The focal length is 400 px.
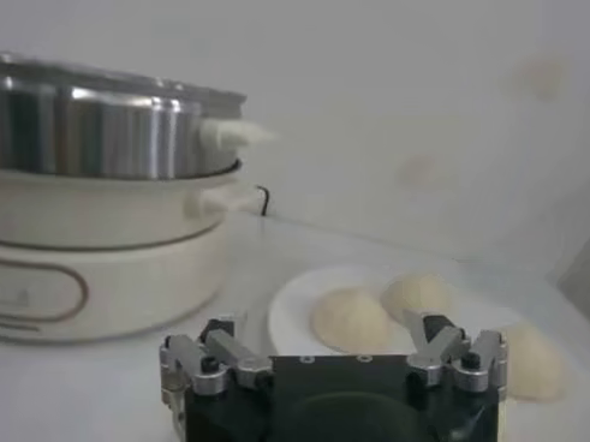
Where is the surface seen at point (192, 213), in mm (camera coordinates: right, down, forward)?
(-85, -6, 334)

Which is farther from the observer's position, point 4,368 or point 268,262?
point 268,262

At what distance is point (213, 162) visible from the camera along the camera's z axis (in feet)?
1.097

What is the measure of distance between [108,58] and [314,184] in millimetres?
453

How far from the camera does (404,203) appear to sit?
678 millimetres

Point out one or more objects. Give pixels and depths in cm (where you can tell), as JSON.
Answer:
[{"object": "steamer", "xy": [65, 132], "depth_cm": 25.7}, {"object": "baozi", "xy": [351, 315]}]

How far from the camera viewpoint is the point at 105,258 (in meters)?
0.294

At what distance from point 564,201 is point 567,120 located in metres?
0.125

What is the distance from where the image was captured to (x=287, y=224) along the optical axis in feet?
2.292

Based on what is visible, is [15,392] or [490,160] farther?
[490,160]

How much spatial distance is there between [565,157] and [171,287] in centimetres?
61.0

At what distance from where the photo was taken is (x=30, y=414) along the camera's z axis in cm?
25.3

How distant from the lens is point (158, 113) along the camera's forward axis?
0.281m

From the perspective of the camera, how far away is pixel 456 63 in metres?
0.613

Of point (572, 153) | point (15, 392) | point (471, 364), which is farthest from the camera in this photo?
point (572, 153)

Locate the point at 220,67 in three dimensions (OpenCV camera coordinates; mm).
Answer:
(-131, -270, 708)

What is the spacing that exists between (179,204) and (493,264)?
1.844ft

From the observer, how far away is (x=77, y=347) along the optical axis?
313 millimetres
